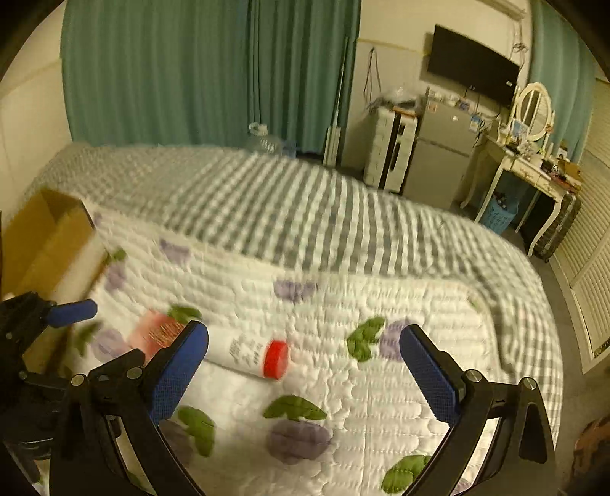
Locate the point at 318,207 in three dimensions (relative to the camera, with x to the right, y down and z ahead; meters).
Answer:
(0.018, -0.062, 0.294)

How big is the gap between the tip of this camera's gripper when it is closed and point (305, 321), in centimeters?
8.3

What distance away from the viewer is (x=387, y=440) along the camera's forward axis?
0.395ft

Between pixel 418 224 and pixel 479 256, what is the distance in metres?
0.103

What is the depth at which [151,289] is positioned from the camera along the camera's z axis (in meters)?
0.218

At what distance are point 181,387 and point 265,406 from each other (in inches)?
4.82

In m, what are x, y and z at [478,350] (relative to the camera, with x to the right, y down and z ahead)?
(0.156, 0.084, 0.155)

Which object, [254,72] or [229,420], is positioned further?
[254,72]

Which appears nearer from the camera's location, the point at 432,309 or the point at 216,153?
the point at 432,309

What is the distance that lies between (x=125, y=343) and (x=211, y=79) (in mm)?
1757

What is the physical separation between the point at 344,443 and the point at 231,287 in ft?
0.558

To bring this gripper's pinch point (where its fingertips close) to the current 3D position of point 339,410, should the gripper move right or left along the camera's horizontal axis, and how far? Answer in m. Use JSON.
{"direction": "right", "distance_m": 0.027}

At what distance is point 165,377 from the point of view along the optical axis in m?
0.062

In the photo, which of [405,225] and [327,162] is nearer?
[405,225]

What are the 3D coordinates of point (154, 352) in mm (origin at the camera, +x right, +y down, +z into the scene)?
(-144, 92, 179)

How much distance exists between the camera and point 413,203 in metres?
0.333

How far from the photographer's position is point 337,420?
14.9 cm

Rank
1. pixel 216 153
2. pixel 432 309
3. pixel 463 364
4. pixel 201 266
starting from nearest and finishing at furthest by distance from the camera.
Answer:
pixel 463 364 < pixel 432 309 < pixel 201 266 < pixel 216 153

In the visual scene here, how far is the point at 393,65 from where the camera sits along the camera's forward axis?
1.218 metres

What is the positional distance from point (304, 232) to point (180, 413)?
0.229m

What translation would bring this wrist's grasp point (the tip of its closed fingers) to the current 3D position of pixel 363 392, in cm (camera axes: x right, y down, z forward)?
(4.7, 7.4, 3.6)

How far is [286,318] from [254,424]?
10.3 cm

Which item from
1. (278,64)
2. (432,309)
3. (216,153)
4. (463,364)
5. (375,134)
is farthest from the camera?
(278,64)

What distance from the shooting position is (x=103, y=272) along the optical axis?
224 millimetres

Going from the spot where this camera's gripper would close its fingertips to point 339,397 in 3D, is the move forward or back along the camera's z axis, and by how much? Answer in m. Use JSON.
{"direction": "forward", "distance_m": 0.038}

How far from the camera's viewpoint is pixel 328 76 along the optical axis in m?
1.490

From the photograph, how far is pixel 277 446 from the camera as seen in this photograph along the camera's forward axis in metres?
0.139
